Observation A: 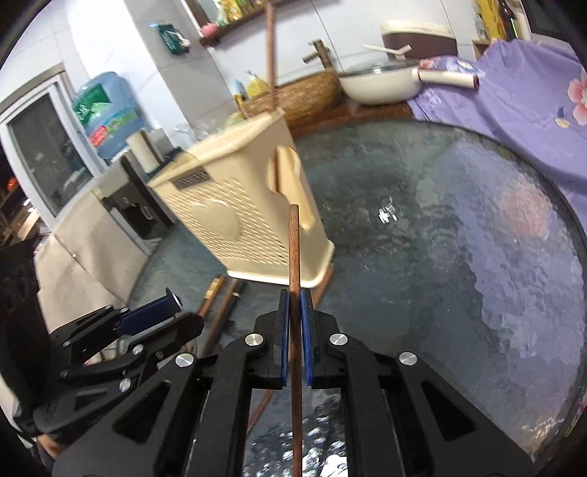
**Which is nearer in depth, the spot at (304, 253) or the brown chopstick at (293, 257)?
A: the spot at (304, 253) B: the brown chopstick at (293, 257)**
B: the brown chopstick at (293, 257)

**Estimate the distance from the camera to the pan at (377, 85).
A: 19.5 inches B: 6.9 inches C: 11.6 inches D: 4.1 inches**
A: 19.5 inches

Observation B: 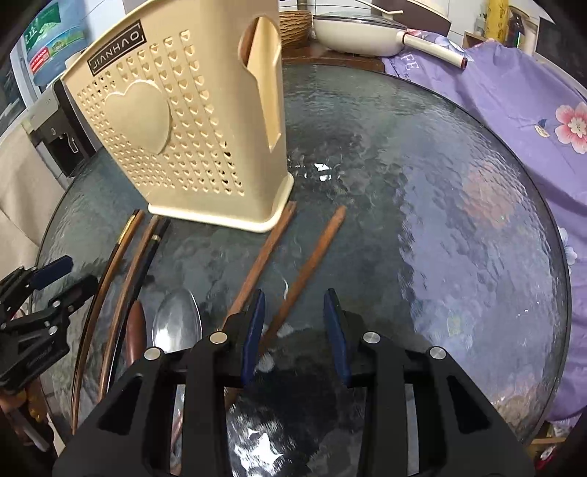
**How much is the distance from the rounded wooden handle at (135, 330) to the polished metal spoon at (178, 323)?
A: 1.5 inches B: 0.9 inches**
A: 1.5 inches

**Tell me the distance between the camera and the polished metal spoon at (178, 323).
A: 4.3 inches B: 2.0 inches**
A: 4.3 inches

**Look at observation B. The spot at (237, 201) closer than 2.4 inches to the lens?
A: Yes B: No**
B: No

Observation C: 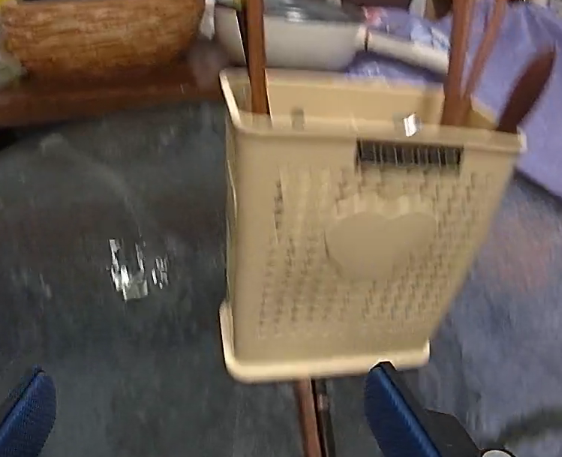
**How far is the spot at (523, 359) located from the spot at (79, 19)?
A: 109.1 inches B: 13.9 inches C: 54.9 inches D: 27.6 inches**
D: 27.6 inches

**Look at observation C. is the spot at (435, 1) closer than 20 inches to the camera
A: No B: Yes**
A: No

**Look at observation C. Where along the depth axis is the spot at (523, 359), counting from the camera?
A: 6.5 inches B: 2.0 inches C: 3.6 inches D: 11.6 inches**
D: 11.6 inches

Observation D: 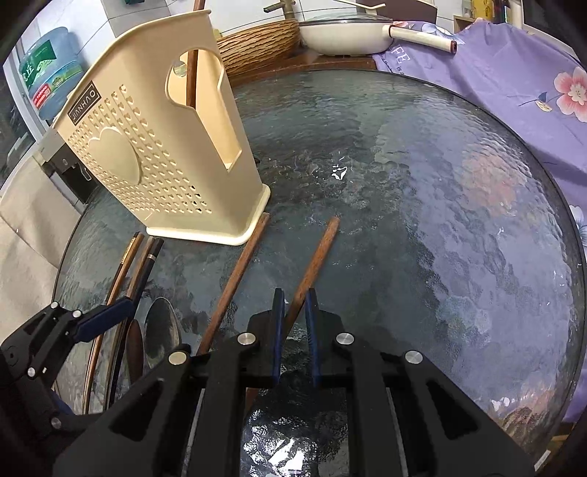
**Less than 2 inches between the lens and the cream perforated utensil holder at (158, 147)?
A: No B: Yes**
A: No

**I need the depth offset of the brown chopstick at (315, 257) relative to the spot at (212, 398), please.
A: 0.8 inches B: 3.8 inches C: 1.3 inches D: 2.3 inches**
B: 3.8 inches

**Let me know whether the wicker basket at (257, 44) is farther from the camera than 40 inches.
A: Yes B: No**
B: No

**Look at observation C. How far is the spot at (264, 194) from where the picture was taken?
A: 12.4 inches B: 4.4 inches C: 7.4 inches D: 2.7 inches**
C: 7.4 inches

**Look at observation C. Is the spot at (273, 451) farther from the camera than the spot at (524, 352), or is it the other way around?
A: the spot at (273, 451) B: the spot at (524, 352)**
B: the spot at (524, 352)

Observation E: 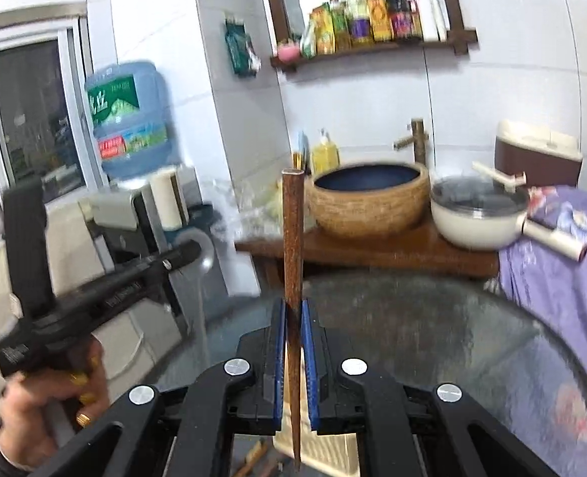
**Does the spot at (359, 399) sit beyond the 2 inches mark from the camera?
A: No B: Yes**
B: Yes

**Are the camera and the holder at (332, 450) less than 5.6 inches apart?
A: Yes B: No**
B: No

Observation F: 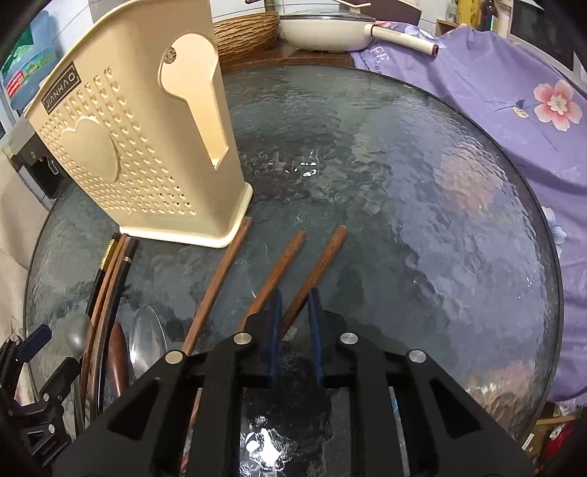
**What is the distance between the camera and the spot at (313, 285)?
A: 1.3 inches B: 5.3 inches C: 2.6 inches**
B: 5.3 inches

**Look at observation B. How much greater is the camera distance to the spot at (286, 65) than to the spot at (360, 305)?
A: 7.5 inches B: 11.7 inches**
B: 11.7 inches

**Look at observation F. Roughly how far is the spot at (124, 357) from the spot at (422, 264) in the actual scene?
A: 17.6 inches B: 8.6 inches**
B: 8.6 inches

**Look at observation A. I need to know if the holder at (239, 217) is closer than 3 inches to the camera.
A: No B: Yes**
A: No

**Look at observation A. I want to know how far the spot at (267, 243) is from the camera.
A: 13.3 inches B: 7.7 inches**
B: 7.7 inches

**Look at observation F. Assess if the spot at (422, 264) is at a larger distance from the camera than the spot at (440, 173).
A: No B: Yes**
A: No

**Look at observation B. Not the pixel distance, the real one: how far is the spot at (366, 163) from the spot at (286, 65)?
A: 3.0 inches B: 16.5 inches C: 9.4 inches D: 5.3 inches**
B: 16.5 inches

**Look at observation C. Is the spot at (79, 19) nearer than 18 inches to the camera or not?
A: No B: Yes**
A: No

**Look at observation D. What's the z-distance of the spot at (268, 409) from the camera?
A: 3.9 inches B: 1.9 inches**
A: 3.9 inches

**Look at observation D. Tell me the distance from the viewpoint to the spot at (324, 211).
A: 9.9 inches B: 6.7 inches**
B: 6.7 inches

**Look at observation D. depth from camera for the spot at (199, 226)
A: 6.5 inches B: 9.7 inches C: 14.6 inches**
A: 6.5 inches

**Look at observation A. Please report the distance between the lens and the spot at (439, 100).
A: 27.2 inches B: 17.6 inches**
B: 17.6 inches

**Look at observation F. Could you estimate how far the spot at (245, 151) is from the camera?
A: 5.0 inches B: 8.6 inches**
B: 8.6 inches

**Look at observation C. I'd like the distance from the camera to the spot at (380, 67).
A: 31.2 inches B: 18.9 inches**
A: 31.2 inches

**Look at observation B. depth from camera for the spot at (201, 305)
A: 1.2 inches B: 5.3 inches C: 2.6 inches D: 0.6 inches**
B: 5.3 inches

